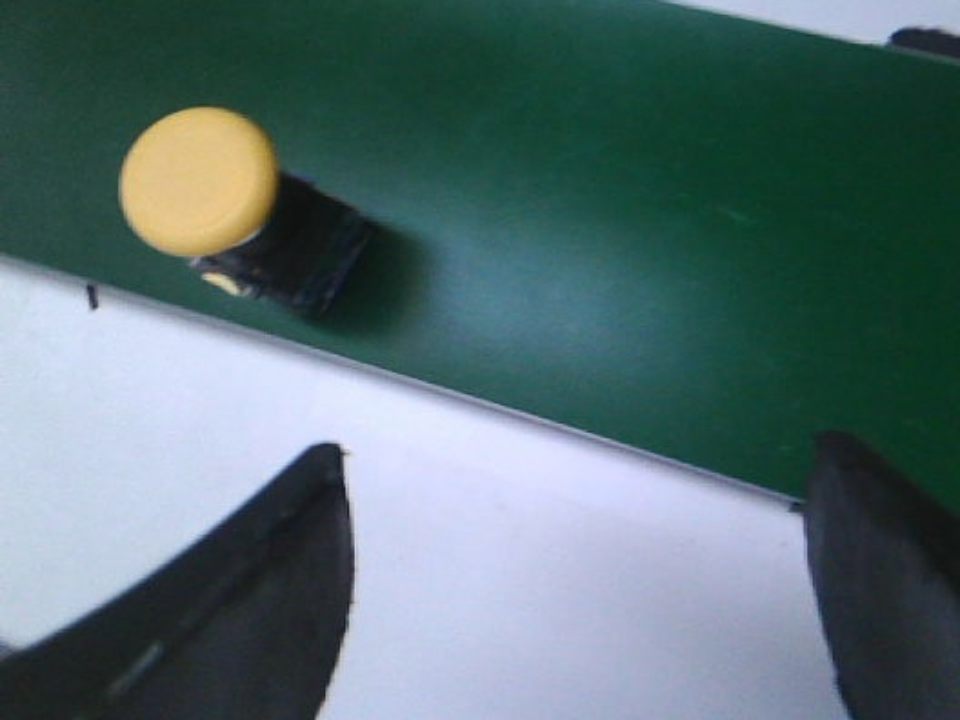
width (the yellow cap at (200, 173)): 3.7 centimeters.
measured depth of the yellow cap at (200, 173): 21.7 centimeters.
